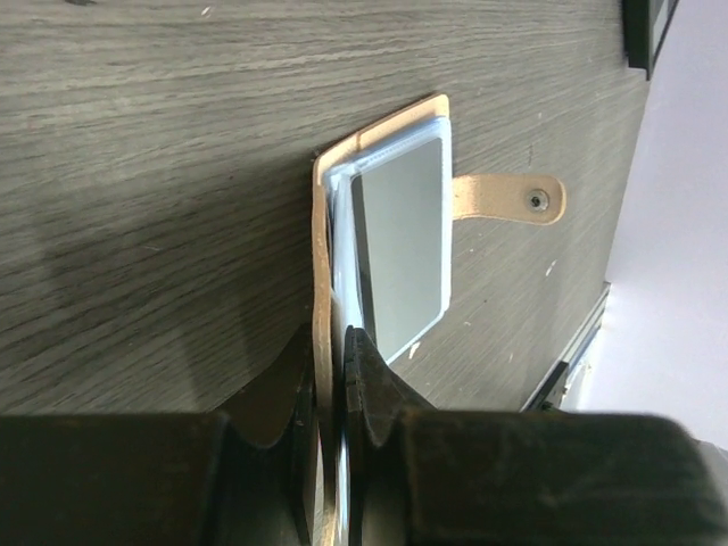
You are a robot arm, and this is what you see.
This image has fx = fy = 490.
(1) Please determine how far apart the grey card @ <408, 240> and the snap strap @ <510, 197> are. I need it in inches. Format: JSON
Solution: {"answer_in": 2.1}
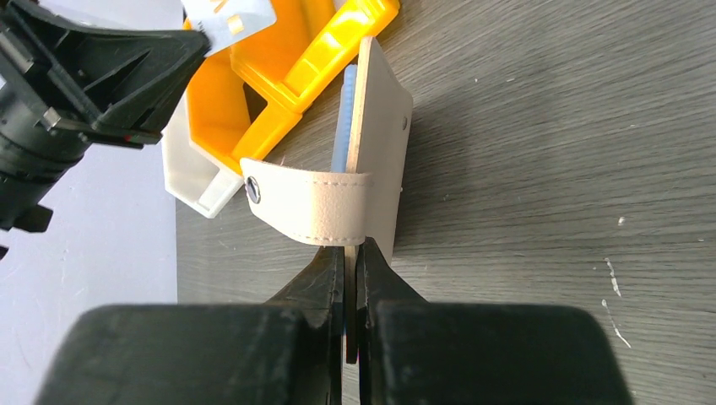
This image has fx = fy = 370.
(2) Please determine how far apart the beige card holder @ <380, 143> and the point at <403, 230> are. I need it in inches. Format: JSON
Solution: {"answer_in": 5.1}
